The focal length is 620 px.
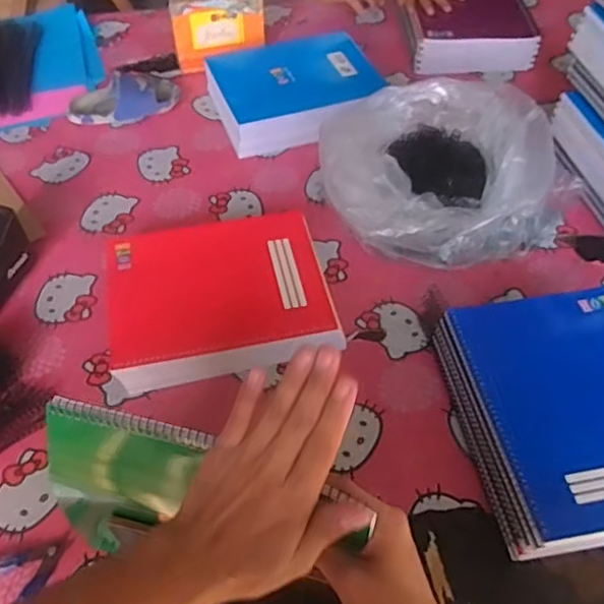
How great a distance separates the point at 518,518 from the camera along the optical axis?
557mm

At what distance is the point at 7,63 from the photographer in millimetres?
1126

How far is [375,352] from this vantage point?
2.405 ft

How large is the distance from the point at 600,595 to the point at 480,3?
1.037 metres

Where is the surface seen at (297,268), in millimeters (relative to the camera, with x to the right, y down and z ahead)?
(-6, -41, 762)

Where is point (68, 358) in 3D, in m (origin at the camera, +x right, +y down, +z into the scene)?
(-0.276, 0.067, 0.734)

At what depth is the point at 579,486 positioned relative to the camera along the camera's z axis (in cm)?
54.9

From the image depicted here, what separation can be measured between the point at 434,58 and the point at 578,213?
414 mm

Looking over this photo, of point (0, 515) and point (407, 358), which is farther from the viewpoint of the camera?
point (407, 358)

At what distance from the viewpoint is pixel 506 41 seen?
1.100 meters

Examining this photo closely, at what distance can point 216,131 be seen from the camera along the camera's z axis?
1.017m

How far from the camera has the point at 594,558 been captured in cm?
57.8

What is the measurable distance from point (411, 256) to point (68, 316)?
437 millimetres

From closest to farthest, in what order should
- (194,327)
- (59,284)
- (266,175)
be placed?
1. (194,327)
2. (59,284)
3. (266,175)

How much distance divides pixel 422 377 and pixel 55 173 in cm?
63.4

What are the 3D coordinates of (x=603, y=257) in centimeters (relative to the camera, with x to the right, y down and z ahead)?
(40.1, -5.9, 82.6)

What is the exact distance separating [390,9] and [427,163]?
1.828 feet

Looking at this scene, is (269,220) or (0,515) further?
(269,220)

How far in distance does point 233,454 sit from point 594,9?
28.15 inches

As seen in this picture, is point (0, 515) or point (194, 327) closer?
point (0, 515)

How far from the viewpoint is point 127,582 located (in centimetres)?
37.3

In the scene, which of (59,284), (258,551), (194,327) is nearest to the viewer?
(258,551)

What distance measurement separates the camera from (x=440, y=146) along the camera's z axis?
84.0cm
